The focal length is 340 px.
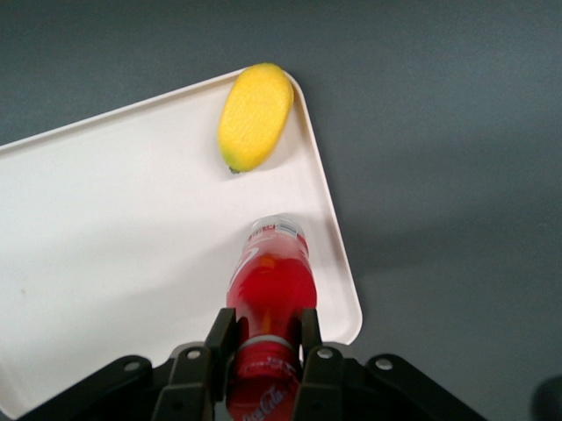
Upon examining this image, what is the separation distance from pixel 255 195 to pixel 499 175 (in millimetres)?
214

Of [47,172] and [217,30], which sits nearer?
[217,30]

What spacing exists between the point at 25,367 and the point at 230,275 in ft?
0.75

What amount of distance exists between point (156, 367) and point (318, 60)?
0.25 m

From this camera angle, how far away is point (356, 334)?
320 mm

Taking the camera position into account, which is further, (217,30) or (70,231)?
(70,231)

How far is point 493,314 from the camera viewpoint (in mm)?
321

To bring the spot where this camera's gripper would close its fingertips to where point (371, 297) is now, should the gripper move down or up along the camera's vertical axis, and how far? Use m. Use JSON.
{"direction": "down", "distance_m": 0.029}

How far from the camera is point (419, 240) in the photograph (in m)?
0.31

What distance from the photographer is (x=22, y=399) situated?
1.123 ft

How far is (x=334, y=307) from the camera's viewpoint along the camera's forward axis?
32.0 cm

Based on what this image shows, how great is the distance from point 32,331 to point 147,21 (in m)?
0.31

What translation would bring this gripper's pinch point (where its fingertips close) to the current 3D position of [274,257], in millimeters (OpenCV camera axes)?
(4, -27, 35)

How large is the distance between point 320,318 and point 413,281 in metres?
0.09

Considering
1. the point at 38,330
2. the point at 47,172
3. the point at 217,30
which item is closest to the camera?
the point at 217,30

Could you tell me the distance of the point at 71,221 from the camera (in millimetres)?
303

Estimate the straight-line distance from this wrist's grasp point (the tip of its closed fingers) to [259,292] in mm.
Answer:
16

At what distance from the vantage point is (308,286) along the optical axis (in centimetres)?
18.0

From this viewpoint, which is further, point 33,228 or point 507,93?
point 33,228

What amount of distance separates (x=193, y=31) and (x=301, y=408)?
0.936 feet

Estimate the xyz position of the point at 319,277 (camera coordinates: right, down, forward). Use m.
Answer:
(0.032, 0.062, 0.314)

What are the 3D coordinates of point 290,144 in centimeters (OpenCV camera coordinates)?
(0.4, -5.7, 28.9)

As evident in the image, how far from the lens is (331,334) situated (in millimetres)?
326

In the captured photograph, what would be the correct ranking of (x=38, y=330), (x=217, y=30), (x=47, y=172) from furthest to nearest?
(x=38, y=330) > (x=47, y=172) > (x=217, y=30)

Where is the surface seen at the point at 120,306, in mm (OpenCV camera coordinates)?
(-156, 91, 319)

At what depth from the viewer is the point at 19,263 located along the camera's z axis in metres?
0.31

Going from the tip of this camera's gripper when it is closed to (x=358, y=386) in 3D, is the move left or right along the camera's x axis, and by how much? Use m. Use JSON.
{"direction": "right", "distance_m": 0.031}
